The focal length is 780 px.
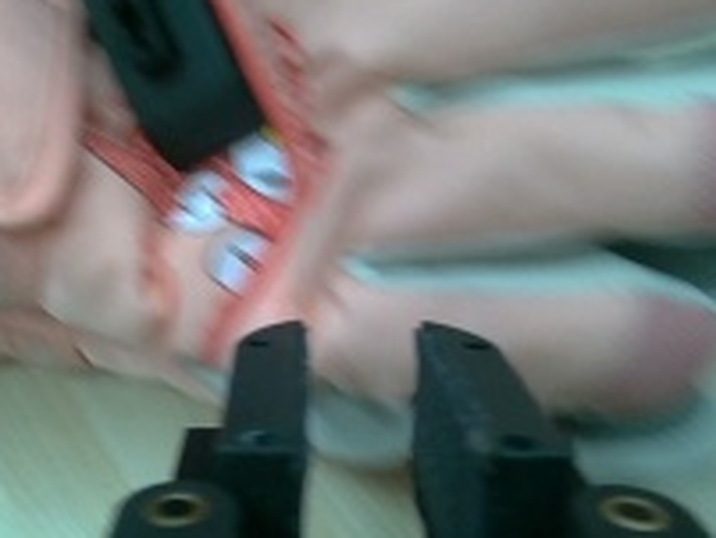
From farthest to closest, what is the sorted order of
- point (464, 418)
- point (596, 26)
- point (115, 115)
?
point (115, 115) → point (596, 26) → point (464, 418)

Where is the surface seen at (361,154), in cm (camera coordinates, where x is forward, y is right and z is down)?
(13.4, 0.0, -1.9)

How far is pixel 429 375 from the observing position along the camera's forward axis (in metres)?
0.098

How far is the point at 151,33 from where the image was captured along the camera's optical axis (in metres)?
0.137

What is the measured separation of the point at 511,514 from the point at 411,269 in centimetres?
6.5

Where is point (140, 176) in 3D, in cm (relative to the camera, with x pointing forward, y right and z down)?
(14.9, -4.2, -1.8)

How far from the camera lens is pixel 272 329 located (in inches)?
4.19

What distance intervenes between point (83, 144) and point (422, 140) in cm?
6.5

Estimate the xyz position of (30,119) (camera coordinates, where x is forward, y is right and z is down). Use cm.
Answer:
(14.1, -6.1, -2.8)

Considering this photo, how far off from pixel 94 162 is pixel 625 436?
4.78 inches

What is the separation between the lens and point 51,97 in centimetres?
14.2

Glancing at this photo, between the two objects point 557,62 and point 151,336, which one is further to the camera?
point 151,336

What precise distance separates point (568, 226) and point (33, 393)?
0.125 metres

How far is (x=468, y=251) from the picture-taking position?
0.439 feet

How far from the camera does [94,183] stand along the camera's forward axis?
5.75 inches

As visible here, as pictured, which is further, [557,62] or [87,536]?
[87,536]

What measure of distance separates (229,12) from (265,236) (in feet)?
0.133

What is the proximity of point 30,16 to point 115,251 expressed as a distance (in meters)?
0.046

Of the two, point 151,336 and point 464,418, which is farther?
point 151,336

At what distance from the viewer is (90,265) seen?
0.146 metres

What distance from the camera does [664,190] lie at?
12.2cm

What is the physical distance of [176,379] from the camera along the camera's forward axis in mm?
166

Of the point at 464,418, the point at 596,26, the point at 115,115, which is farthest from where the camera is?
the point at 115,115
